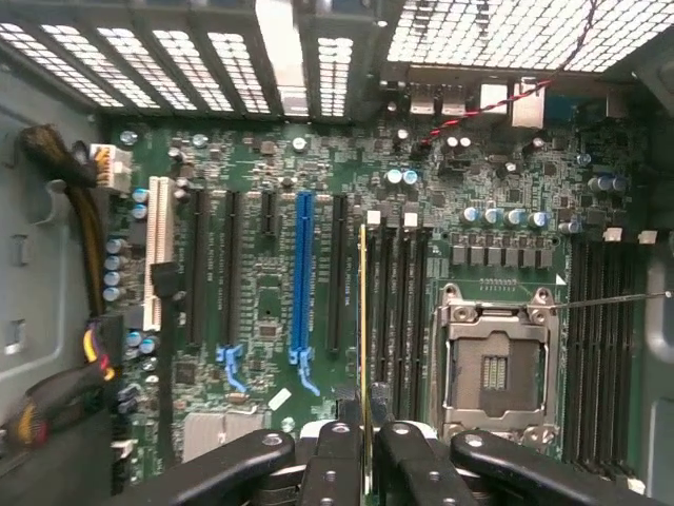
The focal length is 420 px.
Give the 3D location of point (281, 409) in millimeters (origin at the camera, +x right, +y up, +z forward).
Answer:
(-32, -89, 244)

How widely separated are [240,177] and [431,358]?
6.10 inches

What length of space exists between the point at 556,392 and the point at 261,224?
0.663ft

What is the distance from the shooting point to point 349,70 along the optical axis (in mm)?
176

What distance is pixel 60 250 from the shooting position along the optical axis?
21.1cm

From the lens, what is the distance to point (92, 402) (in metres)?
0.217

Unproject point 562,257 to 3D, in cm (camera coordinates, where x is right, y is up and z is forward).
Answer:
(13.7, 0.0, 24.8)

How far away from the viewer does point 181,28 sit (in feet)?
0.484

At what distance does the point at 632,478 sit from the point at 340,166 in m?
0.246

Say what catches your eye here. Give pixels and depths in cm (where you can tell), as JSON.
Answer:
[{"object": "motherboard", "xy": [263, 189], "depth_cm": 24.4}, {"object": "ram", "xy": [362, 349]}, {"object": "processor socket", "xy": [494, 364], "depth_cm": 24.5}]

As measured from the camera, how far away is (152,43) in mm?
159

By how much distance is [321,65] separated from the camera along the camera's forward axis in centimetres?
17.2

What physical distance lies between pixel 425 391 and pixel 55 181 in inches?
8.82

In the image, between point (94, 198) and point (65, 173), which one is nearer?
point (65, 173)

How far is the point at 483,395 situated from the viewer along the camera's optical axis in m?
0.243

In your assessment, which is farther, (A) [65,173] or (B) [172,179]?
(B) [172,179]

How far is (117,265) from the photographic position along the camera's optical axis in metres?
0.235

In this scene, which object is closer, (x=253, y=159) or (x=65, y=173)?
(x=65, y=173)
